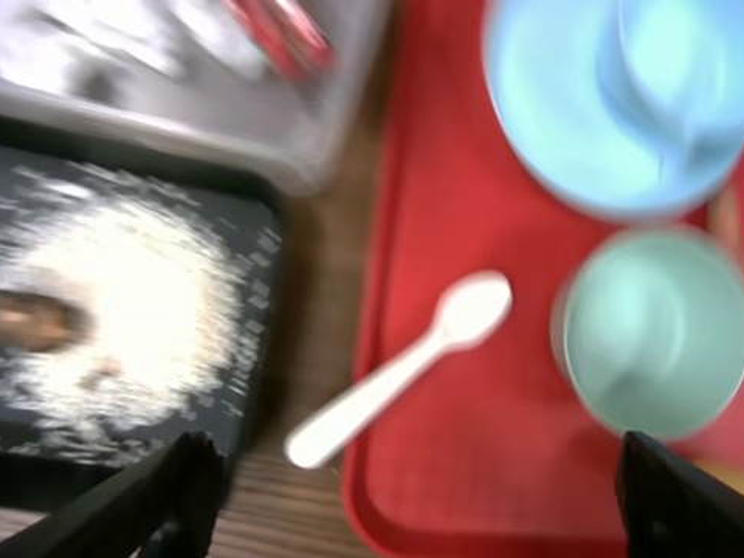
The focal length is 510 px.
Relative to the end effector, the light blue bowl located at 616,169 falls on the right.
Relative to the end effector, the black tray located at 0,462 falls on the left.
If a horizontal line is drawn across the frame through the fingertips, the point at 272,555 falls below it.
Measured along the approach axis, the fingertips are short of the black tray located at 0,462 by 12.8 centimetres.
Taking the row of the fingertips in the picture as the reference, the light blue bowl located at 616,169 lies above it.
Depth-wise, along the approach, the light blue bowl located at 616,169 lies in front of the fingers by 25.3 centimetres.
